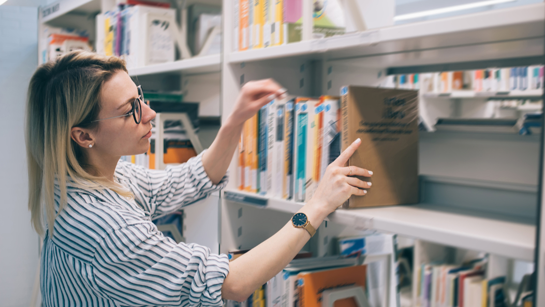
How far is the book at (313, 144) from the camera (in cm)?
122.3
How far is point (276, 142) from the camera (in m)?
1.34
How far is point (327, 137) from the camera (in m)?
1.19
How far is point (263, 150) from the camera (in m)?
1.40
